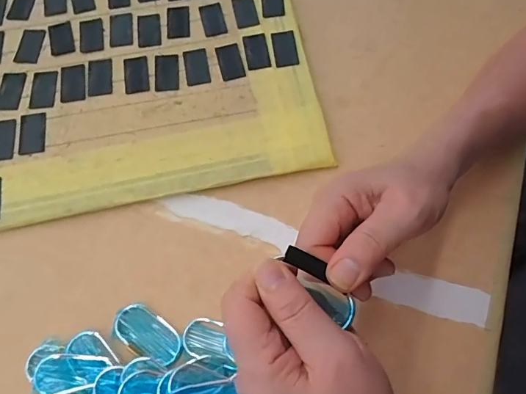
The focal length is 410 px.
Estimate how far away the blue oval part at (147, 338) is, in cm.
32.4
